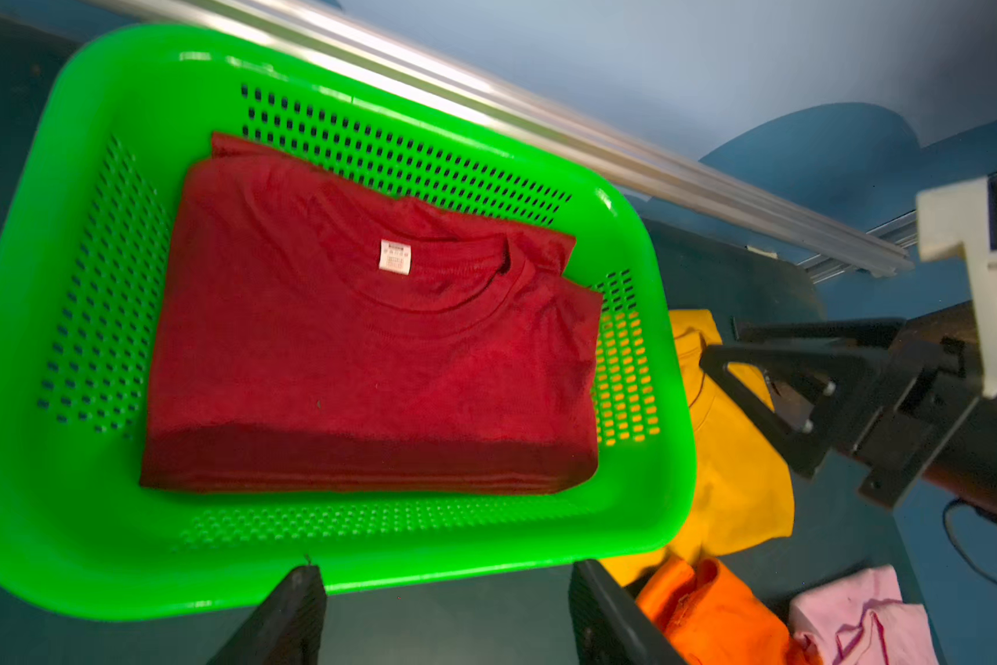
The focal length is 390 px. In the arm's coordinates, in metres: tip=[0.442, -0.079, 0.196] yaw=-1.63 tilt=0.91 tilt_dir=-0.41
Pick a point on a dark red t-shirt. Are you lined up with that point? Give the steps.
Dark red t-shirt: at (370, 355)
Going straight down, the gripper lands at: (352, 518)
Offset right in the picture ≈ 0.008 m
Offset up in the picture ≈ 0.091 m
Picture right, in the arm's axes = (cos(yaw), sin(yaw)) = (cos(-1.63), sin(-1.63)) = (-0.059, -0.998)
Picture up, in the arm's axes = (-sin(yaw), cos(yaw)) = (0.998, -0.059)
Move = offset right * picture right + offset up * picture up = 0.008 * (-0.059, -0.998) + 0.091 * (0.998, -0.059) = (0.090, -0.013) m
Target = tip + move = (0.442, -0.079) + (0.090, -0.013) = (0.532, -0.092) m
Length of the move = sqrt(0.090^2 + (-0.013)^2) = 0.091 m
Lined up (within 0.02 m)? 0.091 >= 0.02, so no
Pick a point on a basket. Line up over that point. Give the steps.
Basket: at (51, 512)
Going straight down, the gripper lands at: (352, 518)
Offset right in the picture ≈ -0.115 m
Offset up in the picture ≈ 0.006 m
Picture right, in the arm's axes = (cos(yaw), sin(yaw)) = (cos(-1.63), sin(-1.63)) = (-0.059, -0.998)
Picture up, in the arm's axes = (-sin(yaw), cos(yaw)) = (0.998, -0.059)
Move = offset right * picture right + offset up * picture up = -0.115 * (-0.059, -0.998) + 0.006 * (0.998, -0.059) = (0.013, 0.114) m
Target = tip + move = (0.442, -0.079) + (0.013, 0.114) = (0.455, 0.035) m
Length of the move = sqrt(0.013^2 + 0.114^2) = 0.115 m
Lined up before moving (within 0.02 m)? 0.115 >= 0.02, so no
